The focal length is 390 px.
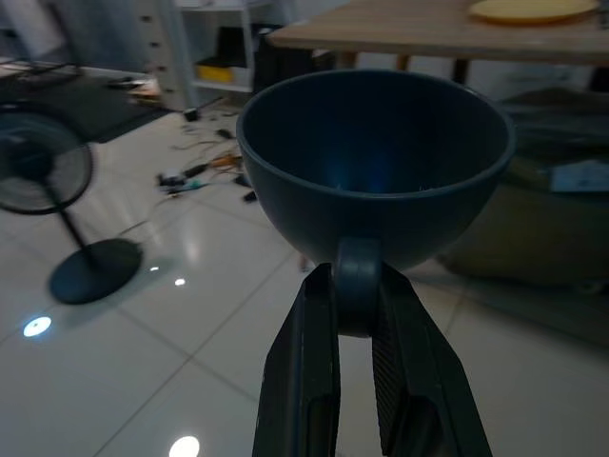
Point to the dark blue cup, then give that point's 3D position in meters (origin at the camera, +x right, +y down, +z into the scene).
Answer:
[376,162], at (0.033, -0.027, 0.176)

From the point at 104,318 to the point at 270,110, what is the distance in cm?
116.5

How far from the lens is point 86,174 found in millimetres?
1105

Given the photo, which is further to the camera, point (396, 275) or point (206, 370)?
point (206, 370)

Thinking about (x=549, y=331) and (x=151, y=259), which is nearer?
(x=549, y=331)

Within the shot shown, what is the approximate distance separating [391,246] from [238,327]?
39.60 inches

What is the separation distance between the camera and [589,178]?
0.82m

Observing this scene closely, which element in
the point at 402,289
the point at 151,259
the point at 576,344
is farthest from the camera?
the point at 151,259

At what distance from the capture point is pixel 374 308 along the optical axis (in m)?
0.09

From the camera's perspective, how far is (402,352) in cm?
7.1

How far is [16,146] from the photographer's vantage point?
1009 mm

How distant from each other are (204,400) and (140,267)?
1.847 feet

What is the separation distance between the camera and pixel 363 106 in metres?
0.16

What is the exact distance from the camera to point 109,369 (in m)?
0.97

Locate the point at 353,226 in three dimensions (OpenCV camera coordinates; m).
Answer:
(0.012, 0.001, 0.098)

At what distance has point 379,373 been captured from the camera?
0.08 meters

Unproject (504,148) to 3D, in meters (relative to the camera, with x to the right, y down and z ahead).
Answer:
(0.058, -0.022, 0.112)

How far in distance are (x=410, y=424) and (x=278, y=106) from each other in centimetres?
11.8
